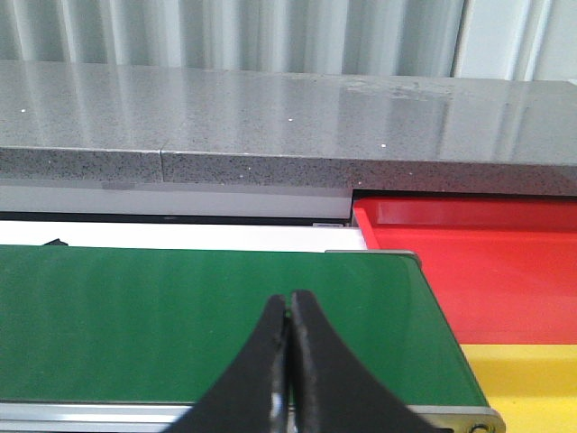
Assuming the yellow tray at pixel (527,382) stays put, should the red tray at pixel (499,257) be carried down or up in the picture to reach it? Down.
hey, quick one: if someone slid the yellow tray at pixel (527,382) over to the red tray at pixel (499,257), would it be getting closer to the camera or farther from it? Farther.
As pictured, are the gripper fingers to the left or the right of the red tray at pixel (499,257)? Left.
Is the end effector offset to the left relative to the yellow tray at pixel (527,382)? Yes.
